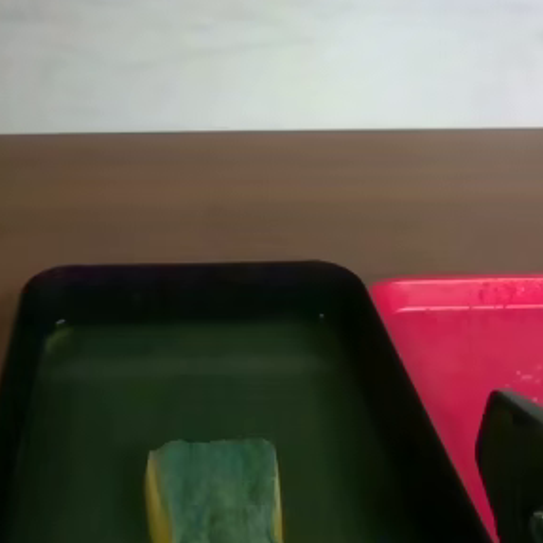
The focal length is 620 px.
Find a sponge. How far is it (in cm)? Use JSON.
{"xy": [210, 477], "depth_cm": 24.9}
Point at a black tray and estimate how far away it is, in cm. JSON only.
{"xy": [165, 352], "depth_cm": 34.5}
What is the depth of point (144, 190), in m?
0.524
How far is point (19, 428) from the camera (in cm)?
29.3
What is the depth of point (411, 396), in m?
0.283
